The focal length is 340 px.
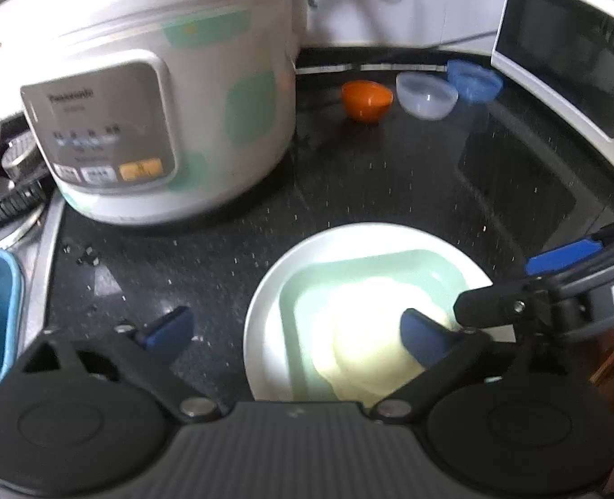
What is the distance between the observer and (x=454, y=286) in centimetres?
23.7

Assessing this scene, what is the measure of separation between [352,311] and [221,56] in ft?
0.611

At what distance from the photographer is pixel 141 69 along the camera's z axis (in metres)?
0.148

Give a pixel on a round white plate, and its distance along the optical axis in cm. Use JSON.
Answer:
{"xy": [267, 300], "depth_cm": 22.1}

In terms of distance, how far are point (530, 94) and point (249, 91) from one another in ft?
1.920

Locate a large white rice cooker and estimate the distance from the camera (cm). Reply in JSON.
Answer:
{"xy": [166, 98], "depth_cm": 16.9}

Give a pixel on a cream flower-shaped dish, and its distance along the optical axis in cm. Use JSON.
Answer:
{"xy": [364, 336], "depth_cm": 21.8}

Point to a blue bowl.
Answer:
[474, 81]

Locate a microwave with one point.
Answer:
[571,62]

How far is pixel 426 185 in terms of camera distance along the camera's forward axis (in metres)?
0.327

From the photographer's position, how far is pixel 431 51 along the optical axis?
20.80 inches

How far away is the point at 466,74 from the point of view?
491mm

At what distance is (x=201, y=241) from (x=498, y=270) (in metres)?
0.258

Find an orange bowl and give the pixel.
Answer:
[367, 99]

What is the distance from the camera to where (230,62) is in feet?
0.596

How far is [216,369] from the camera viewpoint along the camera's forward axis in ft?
0.679

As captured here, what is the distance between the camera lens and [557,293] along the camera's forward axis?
0.327 ft

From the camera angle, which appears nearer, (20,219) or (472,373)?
(472,373)

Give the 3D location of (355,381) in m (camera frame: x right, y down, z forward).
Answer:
(0.031, 0.083, 0.199)

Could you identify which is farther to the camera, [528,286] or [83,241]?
[83,241]

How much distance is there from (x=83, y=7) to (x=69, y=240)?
22.1cm

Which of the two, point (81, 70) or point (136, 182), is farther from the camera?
point (136, 182)

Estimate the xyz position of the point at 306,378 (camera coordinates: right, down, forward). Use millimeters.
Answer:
(0, 79, 197)
